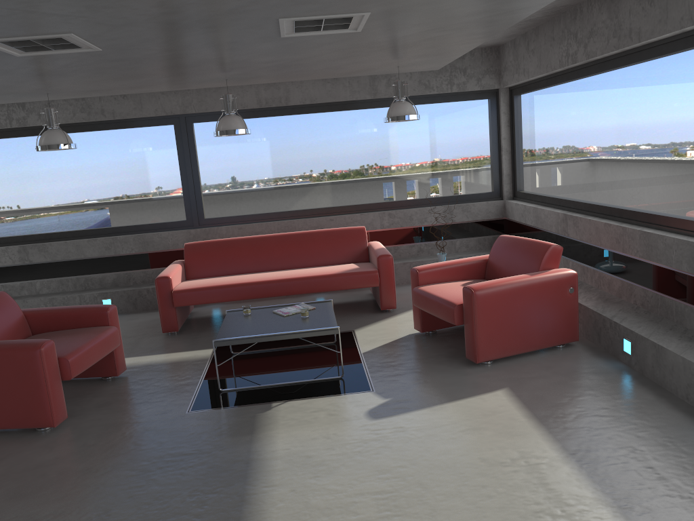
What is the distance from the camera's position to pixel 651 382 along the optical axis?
14.2ft

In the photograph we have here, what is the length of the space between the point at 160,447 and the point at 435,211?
5248 millimetres

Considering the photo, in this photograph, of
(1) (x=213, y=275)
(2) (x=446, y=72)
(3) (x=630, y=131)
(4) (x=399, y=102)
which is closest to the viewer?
(3) (x=630, y=131)

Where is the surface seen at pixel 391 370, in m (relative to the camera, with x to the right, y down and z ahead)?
(0.37, 0.91, 4.99)

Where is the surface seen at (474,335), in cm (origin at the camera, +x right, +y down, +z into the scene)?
(102, 60, 484)

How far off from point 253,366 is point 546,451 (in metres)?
2.74

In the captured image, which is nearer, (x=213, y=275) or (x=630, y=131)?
(x=630, y=131)

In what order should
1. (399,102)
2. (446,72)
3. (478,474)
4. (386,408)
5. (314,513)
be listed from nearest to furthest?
(314,513)
(478,474)
(386,408)
(399,102)
(446,72)

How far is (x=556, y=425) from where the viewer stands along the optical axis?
3826 millimetres

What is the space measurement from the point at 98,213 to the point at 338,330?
468cm

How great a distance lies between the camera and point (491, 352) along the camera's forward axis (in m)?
4.88

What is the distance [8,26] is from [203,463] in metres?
2.74

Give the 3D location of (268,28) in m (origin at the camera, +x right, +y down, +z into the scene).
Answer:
(-0.51, -1.50, 3.89)

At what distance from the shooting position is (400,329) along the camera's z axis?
609cm

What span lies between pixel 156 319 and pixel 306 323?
302 cm

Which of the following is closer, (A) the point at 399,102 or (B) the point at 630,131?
(B) the point at 630,131

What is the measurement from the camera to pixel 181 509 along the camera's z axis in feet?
10.7

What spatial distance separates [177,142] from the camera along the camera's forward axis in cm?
787

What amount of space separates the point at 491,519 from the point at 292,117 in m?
6.13

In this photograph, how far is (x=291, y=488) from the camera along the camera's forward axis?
3361mm

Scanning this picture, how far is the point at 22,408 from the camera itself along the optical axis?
4316mm

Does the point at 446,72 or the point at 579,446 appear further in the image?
the point at 446,72

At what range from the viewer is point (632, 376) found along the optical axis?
446 cm
